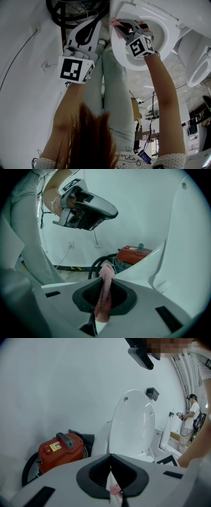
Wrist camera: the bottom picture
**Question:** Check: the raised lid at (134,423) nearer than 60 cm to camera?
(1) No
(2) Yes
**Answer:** 2

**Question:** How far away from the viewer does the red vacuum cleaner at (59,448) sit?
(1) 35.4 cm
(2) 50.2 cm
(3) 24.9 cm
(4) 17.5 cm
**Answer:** 3

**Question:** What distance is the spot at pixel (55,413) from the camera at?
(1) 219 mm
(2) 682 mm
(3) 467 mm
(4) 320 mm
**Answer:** 3

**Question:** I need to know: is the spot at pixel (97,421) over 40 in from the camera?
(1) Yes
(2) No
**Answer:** 2

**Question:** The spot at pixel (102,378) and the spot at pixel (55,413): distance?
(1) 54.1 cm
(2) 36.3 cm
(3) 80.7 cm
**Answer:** 1

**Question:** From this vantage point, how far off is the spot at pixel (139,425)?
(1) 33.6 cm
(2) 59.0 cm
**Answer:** 1

